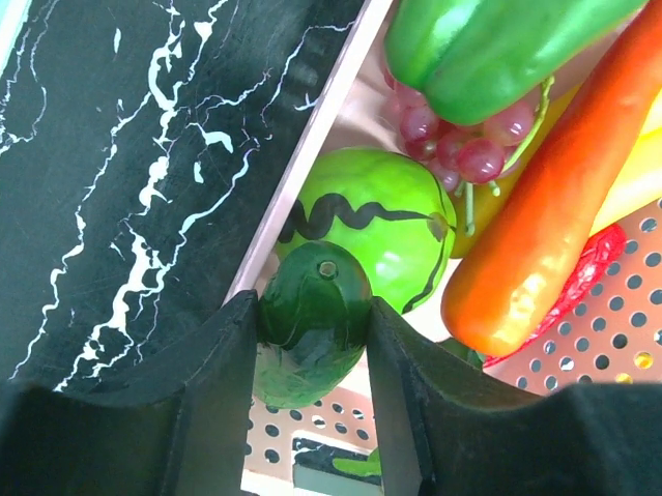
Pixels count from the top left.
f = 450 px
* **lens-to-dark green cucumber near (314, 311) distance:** 0.126 m
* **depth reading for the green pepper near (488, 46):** 0.129 m
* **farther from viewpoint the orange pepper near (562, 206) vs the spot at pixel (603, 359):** The spot at pixel (603, 359)
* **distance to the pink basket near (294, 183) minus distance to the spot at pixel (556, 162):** -0.034 m
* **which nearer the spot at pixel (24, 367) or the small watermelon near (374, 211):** The small watermelon near (374, 211)
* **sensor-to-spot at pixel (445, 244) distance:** 0.181 m
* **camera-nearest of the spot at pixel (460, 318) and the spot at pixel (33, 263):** The spot at pixel (460, 318)
